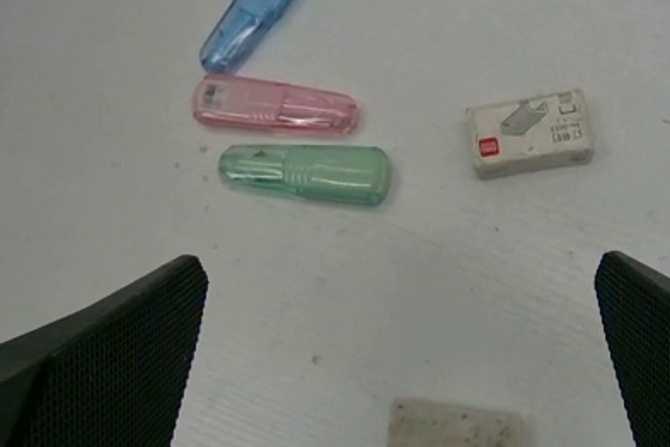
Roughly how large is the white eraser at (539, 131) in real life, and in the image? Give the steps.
Actual size ≈ 5.1 cm
Edges: (472, 143), (587, 124)
Size in the image = sqrt((587 - 472)^2 + (143 - 124)^2) = 117 px
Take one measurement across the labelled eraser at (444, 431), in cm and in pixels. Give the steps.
Actual size ≈ 5.5 cm
Edges: (388, 423), (521, 444)
Size in the image = sqrt((521 - 388)^2 + (444 - 423)^2) = 135 px
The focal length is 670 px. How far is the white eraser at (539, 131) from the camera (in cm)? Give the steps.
Distance = focal length * actual size / size in the image = 670 * 5.1 / 117 = 29.2 cm
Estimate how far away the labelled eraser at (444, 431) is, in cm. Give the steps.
Distance = focal length * actual size / size in the image = 670 * 5.5 / 135 = 27.3 cm
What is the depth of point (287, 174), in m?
0.32
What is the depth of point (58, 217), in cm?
34.7
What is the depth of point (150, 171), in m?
0.35
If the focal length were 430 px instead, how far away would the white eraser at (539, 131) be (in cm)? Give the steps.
Distance = focal length * actual size / size in the image = 430 * 5.1 / 117 = 18.7 cm
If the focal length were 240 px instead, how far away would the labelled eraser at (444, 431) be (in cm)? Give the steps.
Distance = focal length * actual size / size in the image = 240 * 5.5 / 135 = 9.8 cm
